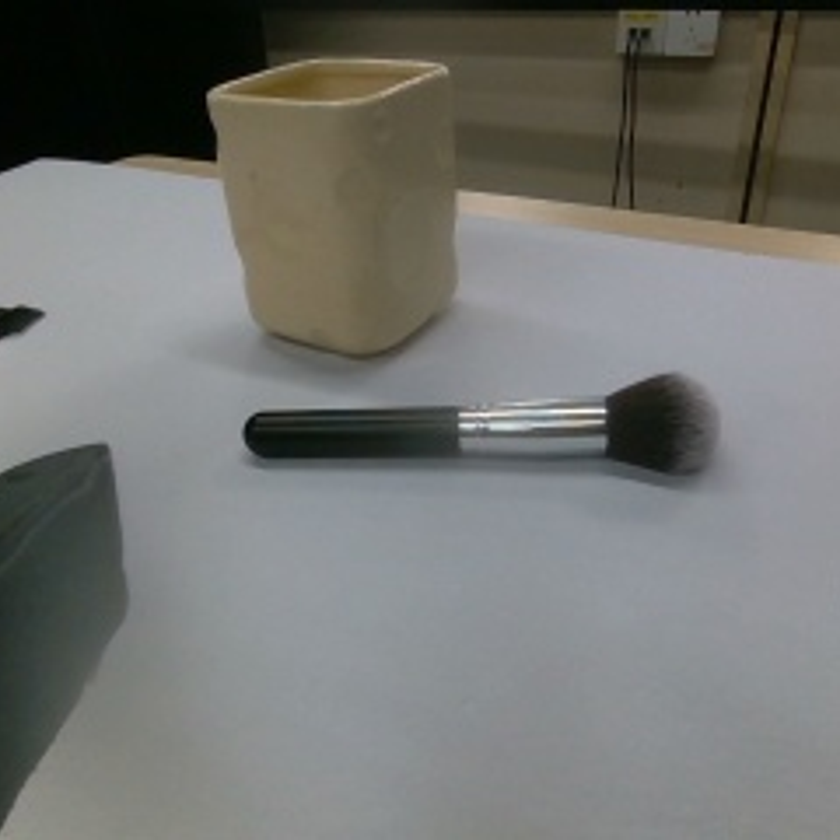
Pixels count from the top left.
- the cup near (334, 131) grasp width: 10 cm.
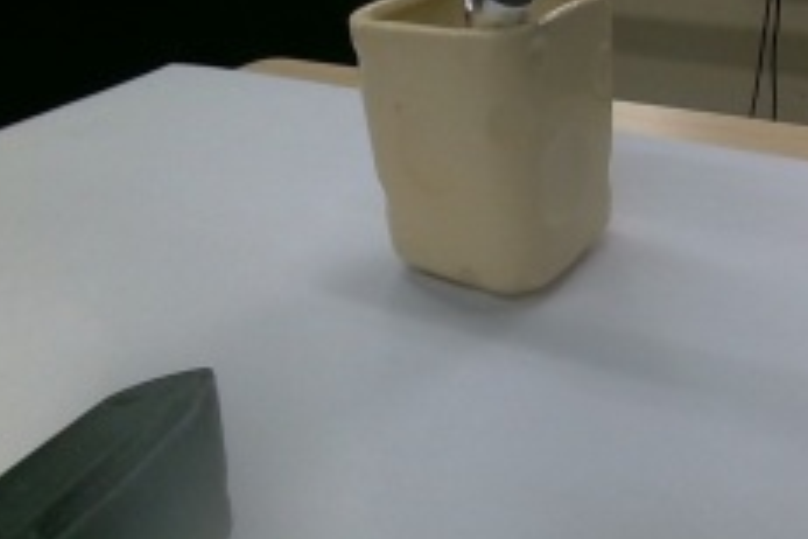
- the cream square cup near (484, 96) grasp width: 10 cm.
